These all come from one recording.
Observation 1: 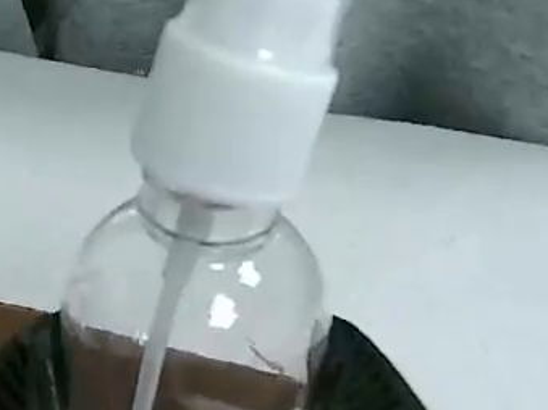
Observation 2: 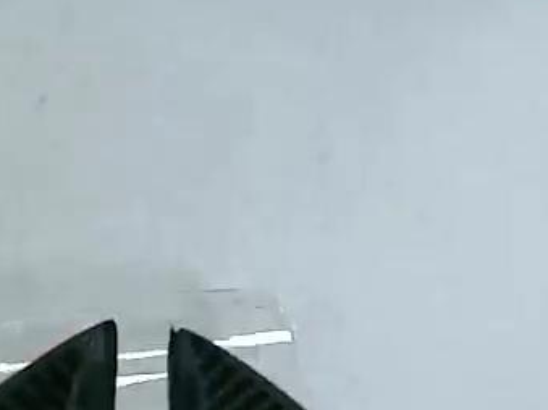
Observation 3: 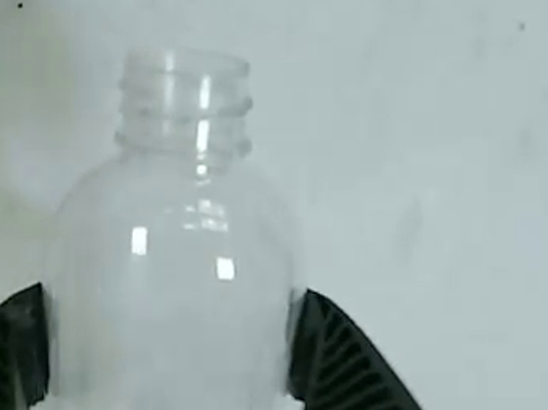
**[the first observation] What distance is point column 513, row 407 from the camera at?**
about 25.5 cm

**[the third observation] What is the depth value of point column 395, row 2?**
about 18.4 cm

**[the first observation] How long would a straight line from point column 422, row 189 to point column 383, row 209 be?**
about 2.4 cm

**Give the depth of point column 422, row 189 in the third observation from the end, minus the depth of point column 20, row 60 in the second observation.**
8.0 cm

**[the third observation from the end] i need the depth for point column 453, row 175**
about 35.4 cm

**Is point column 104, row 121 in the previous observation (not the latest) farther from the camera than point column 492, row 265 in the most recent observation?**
yes

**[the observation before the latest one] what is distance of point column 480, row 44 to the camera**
about 38.8 cm

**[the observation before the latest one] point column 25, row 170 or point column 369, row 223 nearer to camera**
point column 25, row 170

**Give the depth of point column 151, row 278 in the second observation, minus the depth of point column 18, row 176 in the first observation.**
-7.3 cm

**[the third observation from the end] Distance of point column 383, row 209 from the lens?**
about 33.0 cm

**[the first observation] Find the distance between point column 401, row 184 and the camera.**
about 34.4 cm

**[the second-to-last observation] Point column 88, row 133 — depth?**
about 26.2 cm

